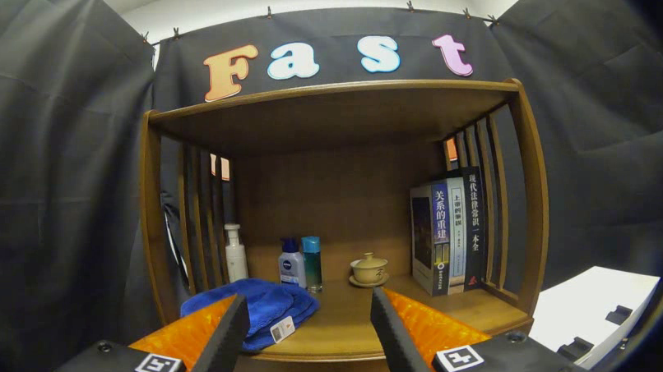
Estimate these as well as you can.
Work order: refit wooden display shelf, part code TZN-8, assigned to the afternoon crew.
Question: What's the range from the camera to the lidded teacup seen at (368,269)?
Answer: That's 56.6 cm.

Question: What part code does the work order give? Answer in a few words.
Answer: TZN-8

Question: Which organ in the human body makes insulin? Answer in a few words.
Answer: The pancreas

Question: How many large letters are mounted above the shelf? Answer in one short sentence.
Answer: There are four large letters above the shelf.

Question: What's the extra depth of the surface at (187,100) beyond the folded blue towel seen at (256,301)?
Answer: By about 84.6 cm.

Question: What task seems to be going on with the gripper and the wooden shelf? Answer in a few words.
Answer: Handling items on a shelf

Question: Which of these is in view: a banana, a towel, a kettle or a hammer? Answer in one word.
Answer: Towel

